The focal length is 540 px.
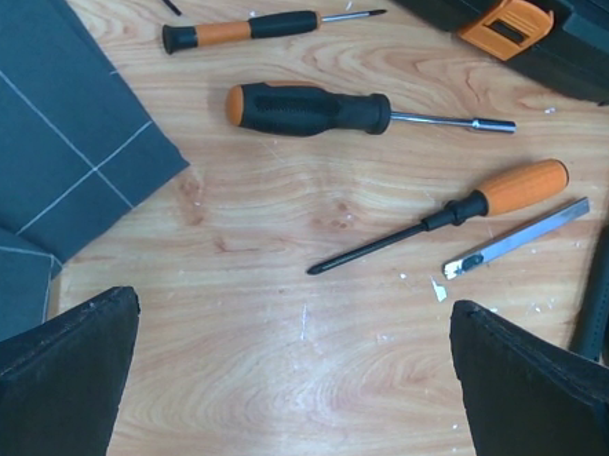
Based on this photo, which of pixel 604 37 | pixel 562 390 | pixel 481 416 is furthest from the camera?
pixel 604 37

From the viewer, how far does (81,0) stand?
289mm

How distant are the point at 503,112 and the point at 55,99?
0.934ft

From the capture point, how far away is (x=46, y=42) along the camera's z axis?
0.271 m

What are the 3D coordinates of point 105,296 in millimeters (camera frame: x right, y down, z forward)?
(-49, 17, 131)

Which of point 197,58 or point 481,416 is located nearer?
point 481,416

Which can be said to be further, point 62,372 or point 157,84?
point 157,84

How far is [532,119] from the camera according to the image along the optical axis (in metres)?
0.383

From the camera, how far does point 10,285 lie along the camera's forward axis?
0.779ft

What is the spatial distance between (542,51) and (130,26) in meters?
0.248

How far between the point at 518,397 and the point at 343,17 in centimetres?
28.9

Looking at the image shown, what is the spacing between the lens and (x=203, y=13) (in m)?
0.311

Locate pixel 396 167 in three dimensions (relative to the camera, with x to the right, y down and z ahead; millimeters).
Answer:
(58, -38, 344)

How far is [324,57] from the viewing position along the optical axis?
0.334 m

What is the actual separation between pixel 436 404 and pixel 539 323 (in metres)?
0.096

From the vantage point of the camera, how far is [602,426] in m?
0.074

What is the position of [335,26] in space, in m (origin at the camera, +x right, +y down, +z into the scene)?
(0.019, -0.126, 0.338)

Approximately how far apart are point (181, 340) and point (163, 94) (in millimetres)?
137

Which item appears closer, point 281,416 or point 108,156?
point 108,156

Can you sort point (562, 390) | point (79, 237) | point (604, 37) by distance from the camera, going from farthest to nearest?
point (604, 37) > point (79, 237) > point (562, 390)

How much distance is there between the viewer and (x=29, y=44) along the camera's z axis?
0.269m

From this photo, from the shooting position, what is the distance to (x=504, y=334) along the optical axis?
0.364 ft

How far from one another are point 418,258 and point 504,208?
0.064m
